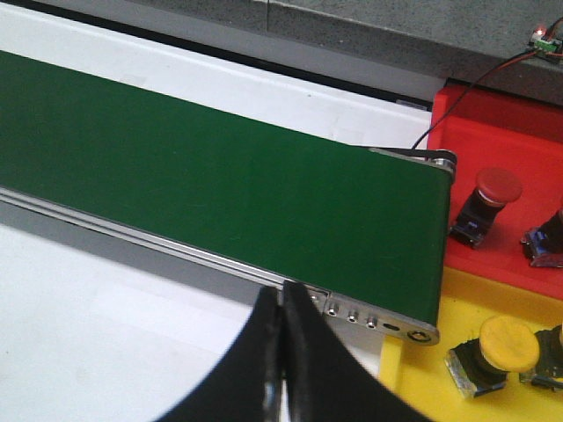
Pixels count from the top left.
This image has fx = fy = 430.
Operator: Of the two upright gridlines in a rule-of-thirds overlay, which one, left or right, is closer to the red button at pixel (486, 201)?
Robot: Right
Operator: Would rotating the camera to the right push the yellow button at pixel (497, 348) further from the centre of view?
Robot: No
Operator: If the gripper shifted slightly left, as seen from its camera, would its distance to the yellow button at pixel (497, 348) become smaller or larger?
Robot: Larger
